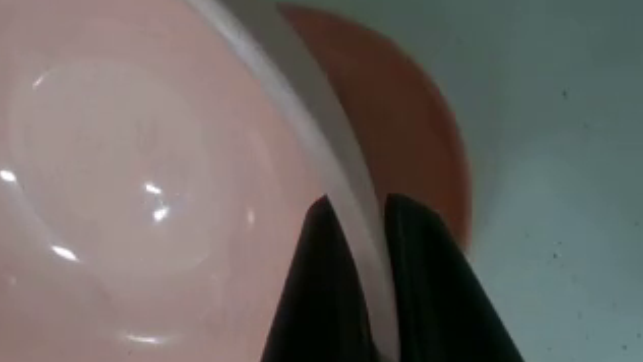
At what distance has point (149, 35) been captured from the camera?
131mm

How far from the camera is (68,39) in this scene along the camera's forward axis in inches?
5.41

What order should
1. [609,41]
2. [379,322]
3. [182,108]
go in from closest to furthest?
[379,322]
[182,108]
[609,41]

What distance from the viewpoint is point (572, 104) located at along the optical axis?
213 millimetres

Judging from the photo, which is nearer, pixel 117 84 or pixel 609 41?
pixel 117 84

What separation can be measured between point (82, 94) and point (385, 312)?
90mm

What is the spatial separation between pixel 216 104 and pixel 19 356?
0.086m

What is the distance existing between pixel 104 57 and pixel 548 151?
134mm

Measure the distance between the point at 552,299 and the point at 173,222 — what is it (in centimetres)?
10.4

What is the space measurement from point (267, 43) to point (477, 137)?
0.145m

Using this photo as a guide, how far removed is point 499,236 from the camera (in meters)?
0.195

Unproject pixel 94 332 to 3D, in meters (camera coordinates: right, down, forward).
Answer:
(-0.057, 0.038, 0.165)

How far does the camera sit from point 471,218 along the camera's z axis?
0.655 ft

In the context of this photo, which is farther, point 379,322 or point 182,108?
point 182,108

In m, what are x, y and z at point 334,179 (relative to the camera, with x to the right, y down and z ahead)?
(0.002, 0.000, 0.084)

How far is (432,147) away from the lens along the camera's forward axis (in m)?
0.212

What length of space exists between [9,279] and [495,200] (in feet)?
0.450

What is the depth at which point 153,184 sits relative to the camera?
0.493 feet

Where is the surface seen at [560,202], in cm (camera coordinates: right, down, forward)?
(7.1, 0.7, 19.6)

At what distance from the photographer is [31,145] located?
153mm

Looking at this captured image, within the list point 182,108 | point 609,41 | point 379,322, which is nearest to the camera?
point 379,322

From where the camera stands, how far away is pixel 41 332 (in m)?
0.165

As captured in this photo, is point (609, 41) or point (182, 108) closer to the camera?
point (182, 108)
